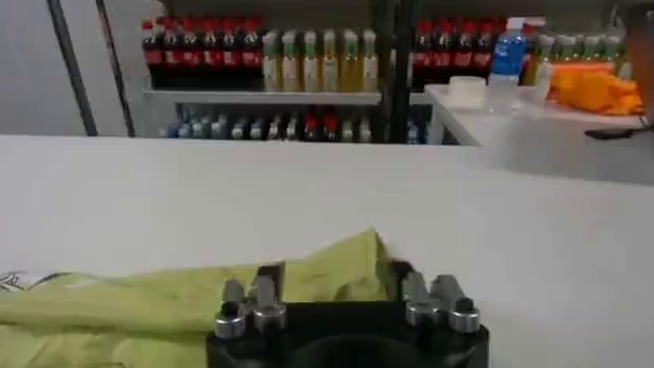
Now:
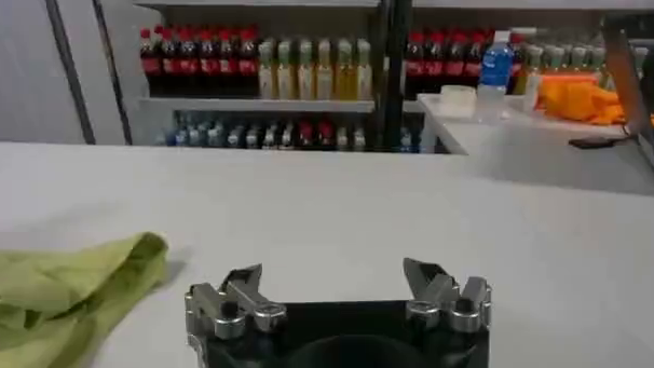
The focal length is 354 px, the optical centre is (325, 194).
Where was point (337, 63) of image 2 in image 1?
[342, 54]
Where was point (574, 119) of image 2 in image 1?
[589, 109]
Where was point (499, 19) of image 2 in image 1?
[508, 8]
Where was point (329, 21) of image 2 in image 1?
[334, 11]
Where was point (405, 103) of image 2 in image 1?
[412, 95]
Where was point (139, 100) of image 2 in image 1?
[142, 93]
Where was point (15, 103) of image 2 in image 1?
[18, 96]
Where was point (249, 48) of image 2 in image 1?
[253, 39]
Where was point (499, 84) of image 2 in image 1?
[511, 74]
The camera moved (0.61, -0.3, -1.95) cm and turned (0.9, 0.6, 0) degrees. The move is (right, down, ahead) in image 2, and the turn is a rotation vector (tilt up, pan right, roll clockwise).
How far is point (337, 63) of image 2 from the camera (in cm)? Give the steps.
Match in image 1: (342, 54)
Lens distortion: small
Corrected for the turn = (342, 54) rotated by (-0.9, -0.6, 0) degrees = (338, 60)
Shift in y = 60 - 63 = -3 px, too small to triangulate
Depth by eye ≈ 127.4 cm
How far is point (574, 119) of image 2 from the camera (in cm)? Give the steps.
Match in image 1: (589, 109)
Lens distortion: small
Corrected for the turn = (589, 109) rotated by (-0.9, -0.6, 0) degrees = (582, 115)
Shift in x = 582 - 574 = 8 px, too small to triangulate
Depth by eye ≈ 88.8 cm
